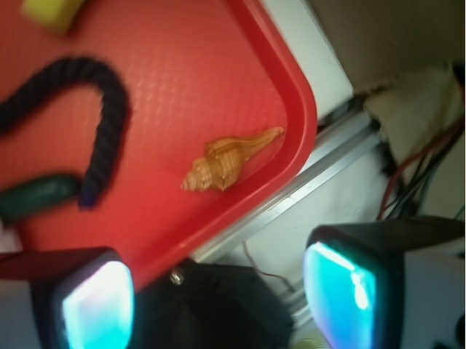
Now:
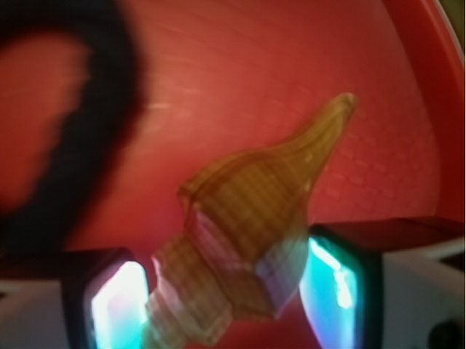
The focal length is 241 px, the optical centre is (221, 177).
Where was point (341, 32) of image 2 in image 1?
[206, 46]
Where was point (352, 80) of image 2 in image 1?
[216, 71]
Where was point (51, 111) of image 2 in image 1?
[73, 117]
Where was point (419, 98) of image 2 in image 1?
[263, 70]
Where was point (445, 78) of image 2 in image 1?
[270, 56]
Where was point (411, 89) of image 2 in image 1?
[256, 66]
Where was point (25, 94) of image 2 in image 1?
[60, 111]
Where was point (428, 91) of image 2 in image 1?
[265, 65]
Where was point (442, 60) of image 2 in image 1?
[265, 47]
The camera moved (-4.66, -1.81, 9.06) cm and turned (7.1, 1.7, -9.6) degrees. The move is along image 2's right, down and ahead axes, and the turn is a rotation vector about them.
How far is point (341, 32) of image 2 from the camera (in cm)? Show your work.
In image 1: (206, 46)
Lens distortion: too large to triangulate
Depth by eye ≈ 8.5 cm
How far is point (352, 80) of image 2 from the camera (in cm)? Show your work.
In image 1: (216, 71)
Lens distortion: too large to triangulate
Depth by eye ≈ 8.8 cm
